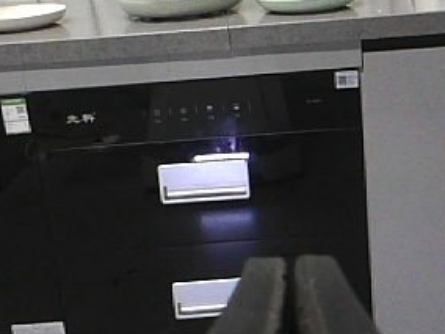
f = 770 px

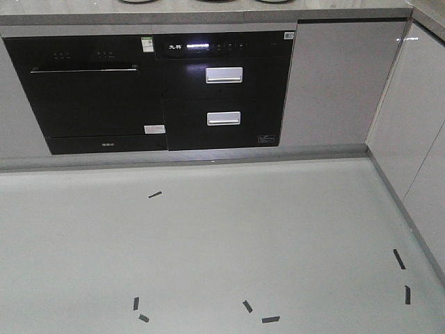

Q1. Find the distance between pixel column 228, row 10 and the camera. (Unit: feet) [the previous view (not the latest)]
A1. 4.9

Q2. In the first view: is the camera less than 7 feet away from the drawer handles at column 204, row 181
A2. Yes.

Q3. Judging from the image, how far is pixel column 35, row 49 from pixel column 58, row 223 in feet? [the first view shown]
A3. 1.1

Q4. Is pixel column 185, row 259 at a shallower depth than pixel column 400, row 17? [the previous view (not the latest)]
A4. No.

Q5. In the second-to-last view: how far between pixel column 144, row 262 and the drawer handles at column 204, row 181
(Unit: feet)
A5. 0.7

